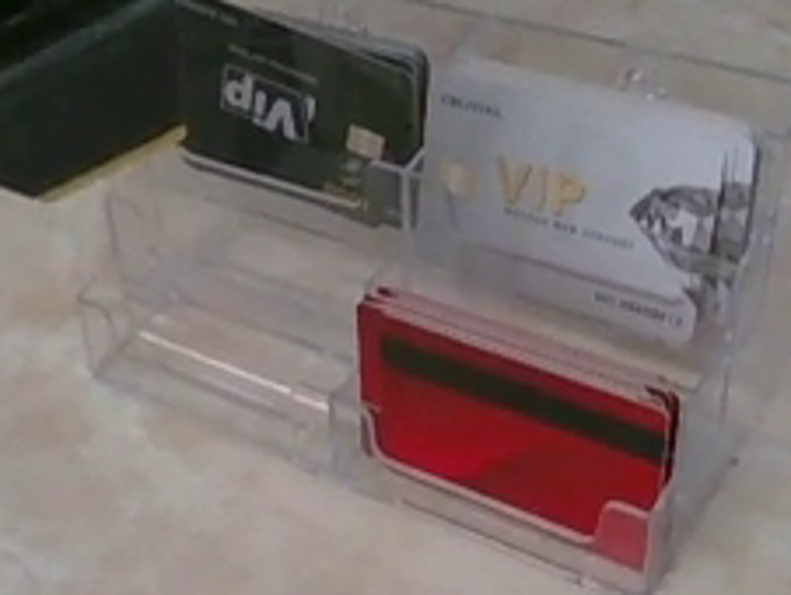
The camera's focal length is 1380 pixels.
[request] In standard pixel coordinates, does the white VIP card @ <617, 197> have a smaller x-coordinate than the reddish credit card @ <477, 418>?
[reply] no
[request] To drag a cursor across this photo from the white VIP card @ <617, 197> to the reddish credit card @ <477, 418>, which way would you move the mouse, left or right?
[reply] left
